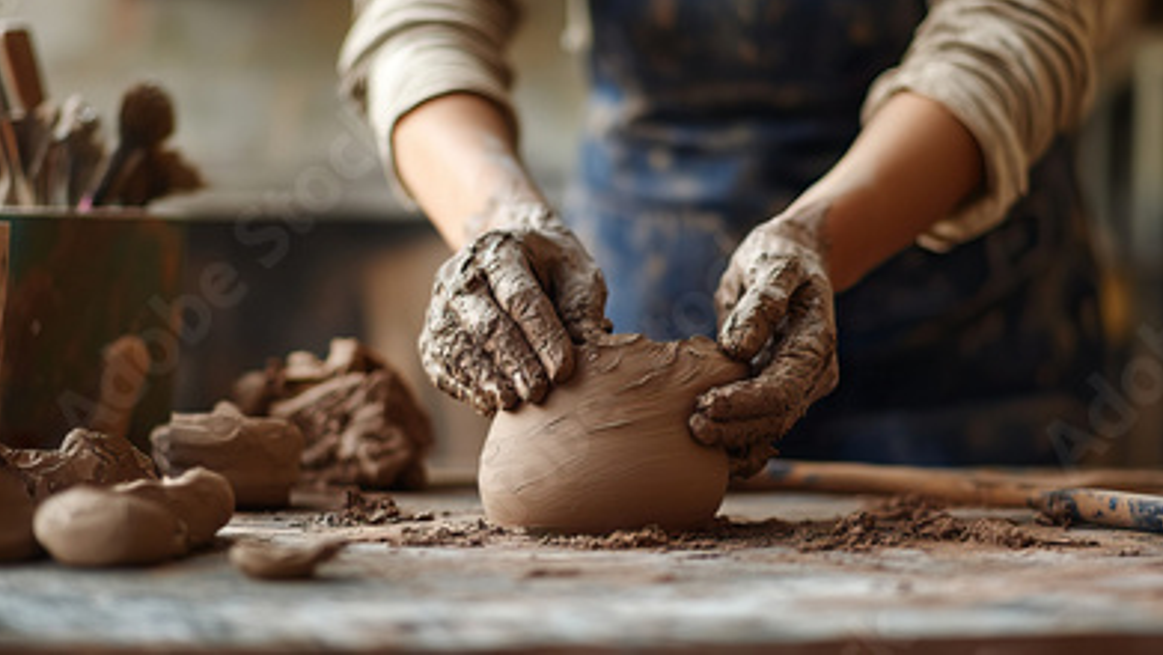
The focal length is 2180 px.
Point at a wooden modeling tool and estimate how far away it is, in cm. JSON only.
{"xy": [1063, 501], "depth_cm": 120.4}
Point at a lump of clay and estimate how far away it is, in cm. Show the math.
Location: (611, 442)
Edges: (483, 504), (745, 376)
Size in the image = √((745 − 483)² + (504 − 376)²) = 292 px
Physical size ≈ 15.2 cm
Depth = focal length × physical size / size in the image = 2180 × 15.2 / 292 = 113.5 cm
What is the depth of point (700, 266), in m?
1.64
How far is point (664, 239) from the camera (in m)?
1.66
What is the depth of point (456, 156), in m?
1.43
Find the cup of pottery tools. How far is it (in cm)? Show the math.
Location: (90, 320)
Edges: (55, 445), (108, 209)
Size in the image = √((108 − 55)² + (445 − 209)²) = 242 px
Physical size ≈ 14.6 cm
Depth = focal length × physical size / size in the image = 2180 × 14.6 / 242 = 131.5 cm
